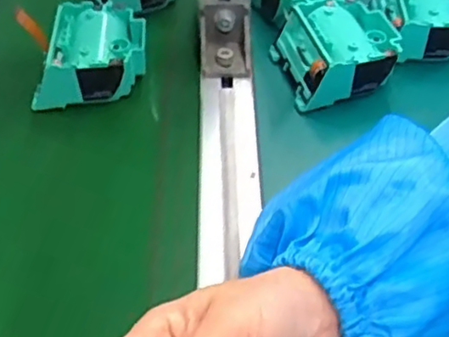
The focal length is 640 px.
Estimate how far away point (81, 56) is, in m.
0.44
